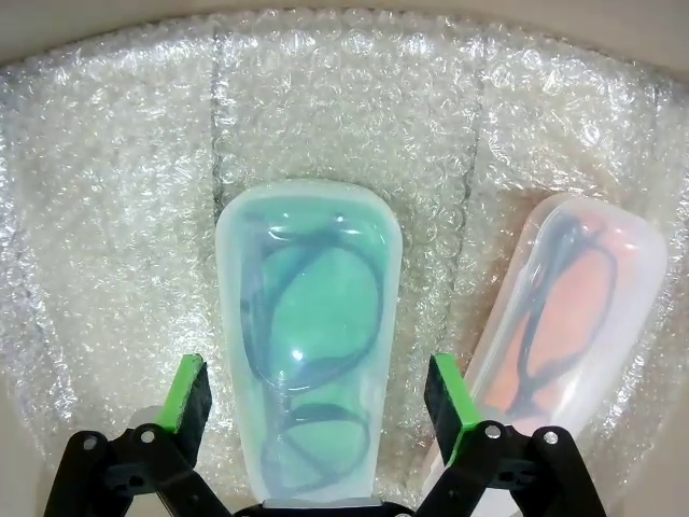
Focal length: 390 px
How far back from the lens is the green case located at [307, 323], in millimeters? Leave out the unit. 135
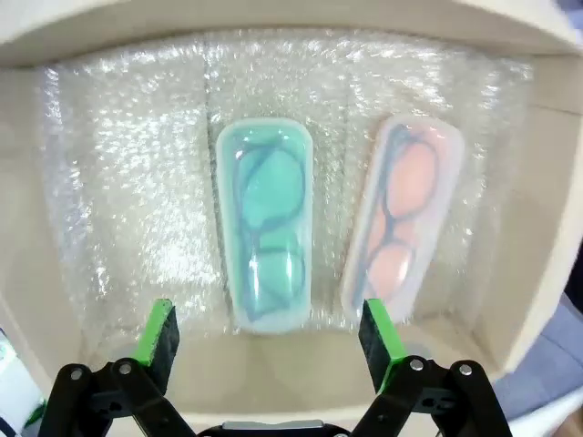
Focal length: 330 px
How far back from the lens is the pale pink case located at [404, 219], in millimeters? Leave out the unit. 223
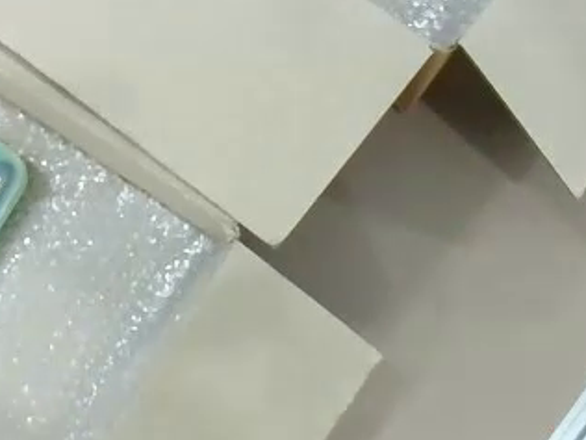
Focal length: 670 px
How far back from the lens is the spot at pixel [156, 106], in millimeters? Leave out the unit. 323
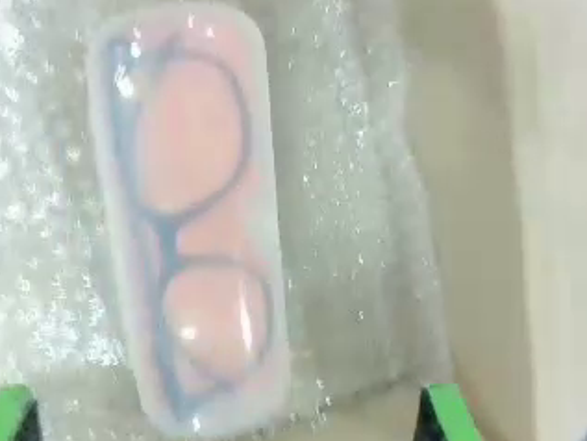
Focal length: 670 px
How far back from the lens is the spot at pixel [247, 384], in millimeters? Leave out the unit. 253
